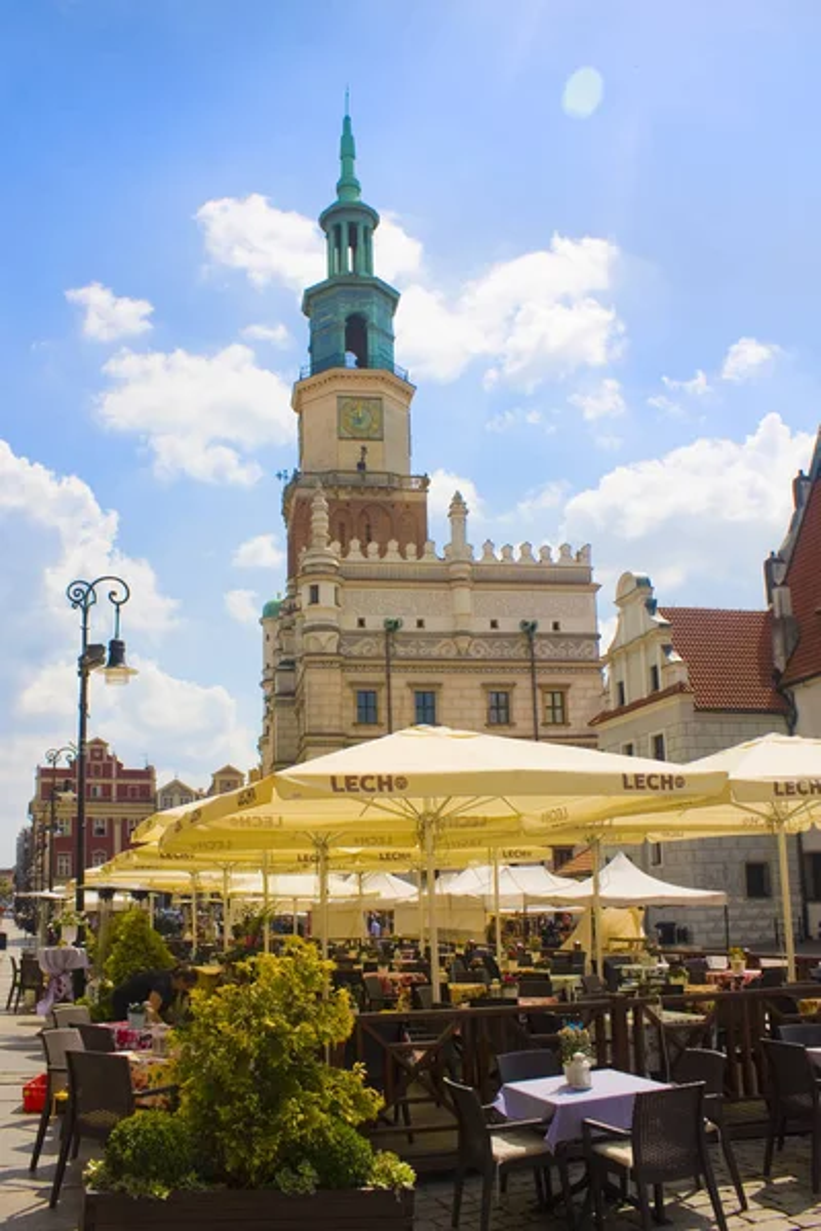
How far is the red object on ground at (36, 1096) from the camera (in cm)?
1195.7
